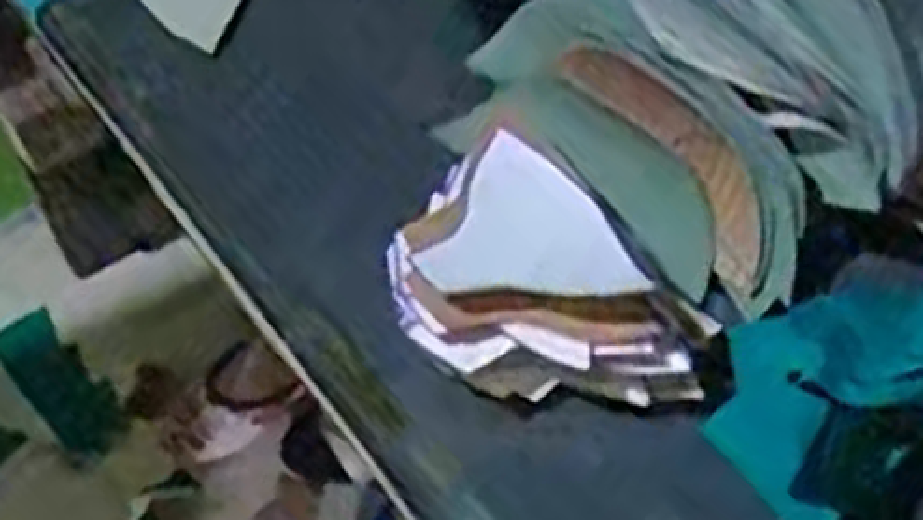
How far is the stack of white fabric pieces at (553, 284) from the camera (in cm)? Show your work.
Endpoints: (447, 173), (703, 398)
Physical size ≈ 10.2 cm
Apparent size = √((703 - 447)² + (398 - 173)²) = 341 px
Focal length ≈ 1360 px
Depth = focal length × physical size / apparent size = 1360 × 10.2 / 341 = 40.7 cm
